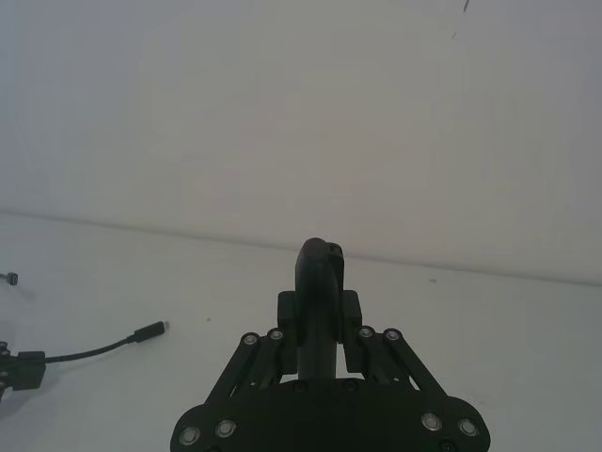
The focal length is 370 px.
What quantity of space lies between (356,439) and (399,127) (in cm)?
44.5

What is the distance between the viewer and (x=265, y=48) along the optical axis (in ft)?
1.51

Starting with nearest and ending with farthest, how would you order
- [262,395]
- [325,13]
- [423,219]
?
[262,395]
[325,13]
[423,219]

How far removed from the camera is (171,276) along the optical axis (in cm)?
52.6

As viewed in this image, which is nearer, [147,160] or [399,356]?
[399,356]

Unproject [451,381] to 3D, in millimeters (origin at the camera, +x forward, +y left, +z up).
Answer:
(387, -161, -164)

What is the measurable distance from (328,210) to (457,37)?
0.27 metres

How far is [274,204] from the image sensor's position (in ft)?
1.88

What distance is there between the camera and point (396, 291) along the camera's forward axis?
511 millimetres

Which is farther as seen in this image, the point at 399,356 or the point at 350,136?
the point at 350,136

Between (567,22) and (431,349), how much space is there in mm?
386

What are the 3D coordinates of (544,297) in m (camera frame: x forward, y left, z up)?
(0.501, -0.334, -0.097)

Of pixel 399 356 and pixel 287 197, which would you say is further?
pixel 287 197

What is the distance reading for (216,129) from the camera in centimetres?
52.7

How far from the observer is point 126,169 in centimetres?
58.7

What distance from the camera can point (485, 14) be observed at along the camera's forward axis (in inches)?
15.81

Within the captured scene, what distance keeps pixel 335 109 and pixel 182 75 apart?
21.1 cm

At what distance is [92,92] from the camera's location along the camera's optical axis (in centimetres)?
52.8

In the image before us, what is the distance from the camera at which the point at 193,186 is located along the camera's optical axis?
1.907 feet

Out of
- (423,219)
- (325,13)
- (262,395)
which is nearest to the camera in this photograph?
(262,395)

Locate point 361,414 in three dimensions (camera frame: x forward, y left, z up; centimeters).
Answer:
(10.1, -1.7, -5.2)

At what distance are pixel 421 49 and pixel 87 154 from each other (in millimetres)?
512

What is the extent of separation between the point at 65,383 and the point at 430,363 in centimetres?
38.7
